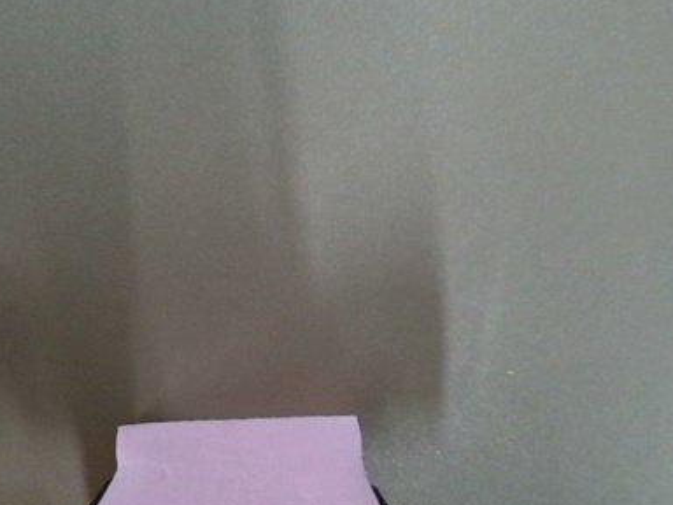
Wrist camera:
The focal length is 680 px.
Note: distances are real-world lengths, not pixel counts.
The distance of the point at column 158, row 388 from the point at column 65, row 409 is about 2.4 cm.
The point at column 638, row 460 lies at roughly 17.7 cm from the camera.
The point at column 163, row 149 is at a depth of 15.7 cm.
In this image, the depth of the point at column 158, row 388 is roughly 16.5 cm.
